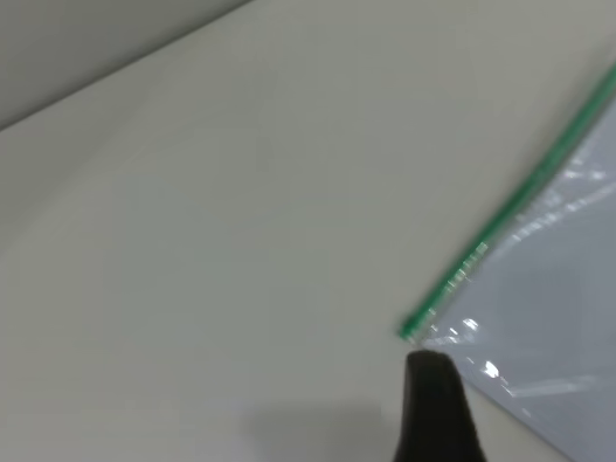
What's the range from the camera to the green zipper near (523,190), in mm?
About 610 millimeters.
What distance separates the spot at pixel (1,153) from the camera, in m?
About 0.664 meters from the camera.
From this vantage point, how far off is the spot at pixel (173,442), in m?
0.588 meters, roughly.
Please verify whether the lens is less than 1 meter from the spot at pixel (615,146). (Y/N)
Y.
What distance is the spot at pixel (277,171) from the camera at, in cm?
The camera is 63.7 centimeters from the spot at pixel (277,171).
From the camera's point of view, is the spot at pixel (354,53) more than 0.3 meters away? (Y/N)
Y.
